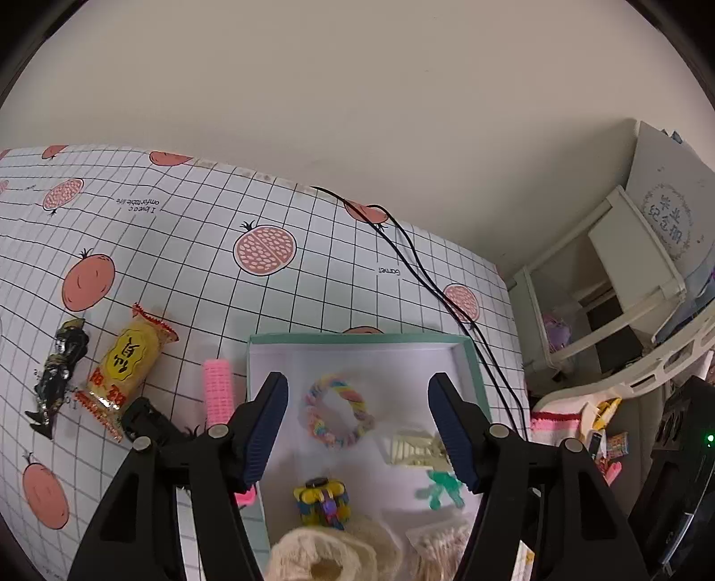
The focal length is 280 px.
Estimate how far from the lens the spot at <449, 210> is. Roughly is fine. Spell it out. -> forty-one centimetres
Estimate how far from the lens the spot at <242, 237> is. Roughly is fine. Spell it out. -> twenty-six centimetres
Estimate how far from the lens the spot at <462, 176> is. Roughly is fine. Spell it out. -> thirty-six centimetres
Estimate how far from the lens the spot at <586, 279> is. Roughly is fine. Spell it out. -> fifty centimetres
Estimate how far from the lens the spot at <356, 294> is. Roughly is fine. Spell it out. -> twenty-nine centimetres
Estimate how far from the lens the spot at <482, 124> is. Roughly is fine. Spell it out. -> twenty-eight centimetres
